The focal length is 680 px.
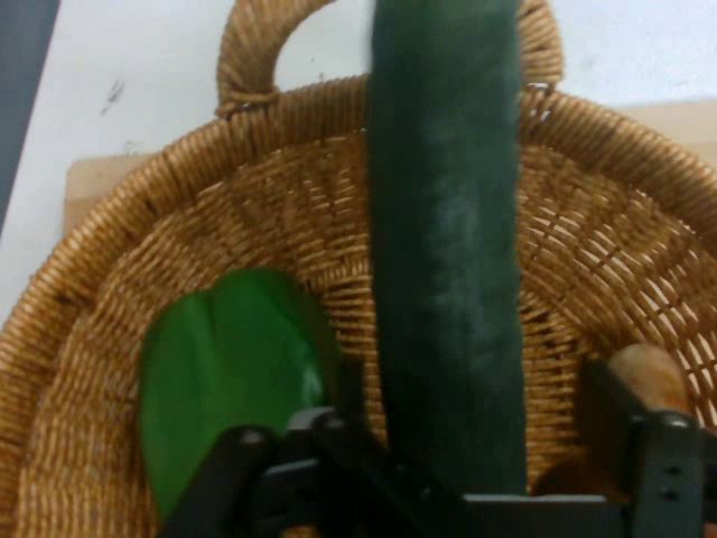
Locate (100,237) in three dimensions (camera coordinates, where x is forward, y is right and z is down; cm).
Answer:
(23.5, -8.9, -1.1)

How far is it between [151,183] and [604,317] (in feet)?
0.56

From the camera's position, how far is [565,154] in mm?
235

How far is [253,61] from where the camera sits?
0.22 m

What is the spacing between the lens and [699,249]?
0.22 meters

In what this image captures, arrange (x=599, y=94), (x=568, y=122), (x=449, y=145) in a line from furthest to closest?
(x=599, y=94) > (x=568, y=122) > (x=449, y=145)

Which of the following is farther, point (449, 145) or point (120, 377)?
point (120, 377)

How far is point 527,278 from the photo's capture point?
0.26 metres

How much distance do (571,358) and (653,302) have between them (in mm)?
37

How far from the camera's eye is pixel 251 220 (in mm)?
261

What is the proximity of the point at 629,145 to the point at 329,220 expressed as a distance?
110 millimetres

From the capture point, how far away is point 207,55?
35.7cm

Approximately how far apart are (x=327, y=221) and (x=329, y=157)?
26mm

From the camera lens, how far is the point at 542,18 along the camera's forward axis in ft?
0.68

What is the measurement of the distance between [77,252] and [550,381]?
6.92 inches

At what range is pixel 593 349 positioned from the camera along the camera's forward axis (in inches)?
9.98

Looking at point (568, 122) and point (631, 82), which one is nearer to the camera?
point (568, 122)

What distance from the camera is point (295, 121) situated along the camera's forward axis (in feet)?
0.80

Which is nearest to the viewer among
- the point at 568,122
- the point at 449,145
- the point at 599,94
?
the point at 449,145

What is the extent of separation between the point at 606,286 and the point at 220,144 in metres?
0.15

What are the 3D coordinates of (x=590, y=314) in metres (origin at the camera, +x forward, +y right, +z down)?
(0.253, 0.086, 0.017)

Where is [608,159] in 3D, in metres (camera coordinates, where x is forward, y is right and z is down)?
(0.227, 0.083, -0.036)
